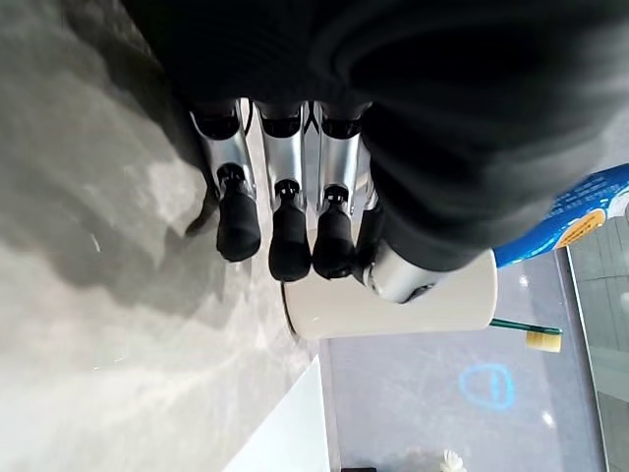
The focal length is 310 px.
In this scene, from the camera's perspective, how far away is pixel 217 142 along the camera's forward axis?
0.11m

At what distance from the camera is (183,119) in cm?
9.9

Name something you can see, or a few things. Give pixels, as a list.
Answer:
- green-handled toothbrush [531, 332]
- blue toothpaste tube [579, 211]
- white cup [413, 310]
- grey marbled worktop [109, 324]
- white sink [286, 439]

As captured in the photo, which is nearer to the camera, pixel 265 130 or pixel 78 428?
pixel 78 428

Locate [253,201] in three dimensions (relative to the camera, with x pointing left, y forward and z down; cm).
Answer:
(2.6, 11.9, -2.0)

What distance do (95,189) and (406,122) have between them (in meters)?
0.06

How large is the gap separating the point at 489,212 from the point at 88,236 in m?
0.08

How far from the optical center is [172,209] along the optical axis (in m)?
0.09

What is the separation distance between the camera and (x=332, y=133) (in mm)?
115

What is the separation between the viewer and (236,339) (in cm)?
12.7

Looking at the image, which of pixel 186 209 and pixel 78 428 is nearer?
pixel 78 428

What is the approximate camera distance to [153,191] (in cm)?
8.1

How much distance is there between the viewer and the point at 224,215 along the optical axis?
10.9cm

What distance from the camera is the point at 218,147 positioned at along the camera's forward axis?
0.355 feet

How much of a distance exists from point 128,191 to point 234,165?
49 mm

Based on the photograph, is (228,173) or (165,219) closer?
(165,219)

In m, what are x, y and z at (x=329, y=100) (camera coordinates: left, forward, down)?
(-0.002, 0.067, -0.033)

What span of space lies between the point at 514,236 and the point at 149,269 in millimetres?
84
